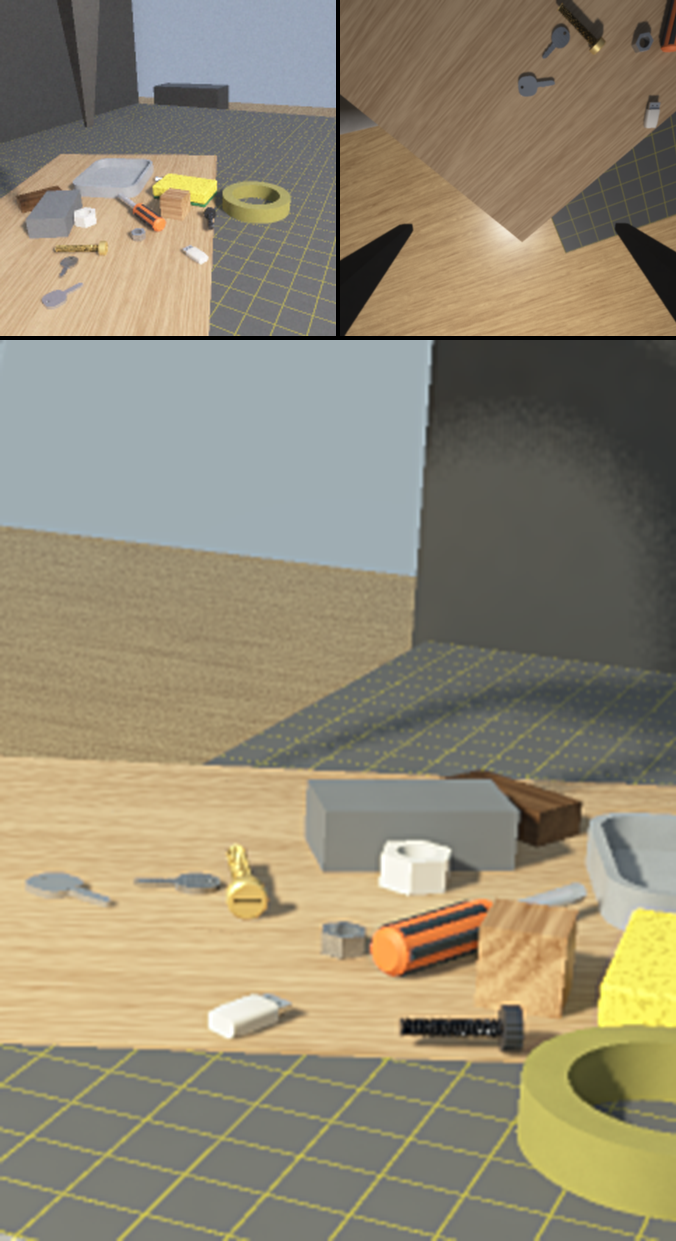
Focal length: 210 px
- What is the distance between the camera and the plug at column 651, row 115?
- about 28.5 cm
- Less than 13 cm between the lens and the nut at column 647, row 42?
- no
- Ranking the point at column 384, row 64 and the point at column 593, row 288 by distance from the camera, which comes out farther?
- the point at column 593, row 288
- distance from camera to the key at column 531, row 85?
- about 27.8 cm
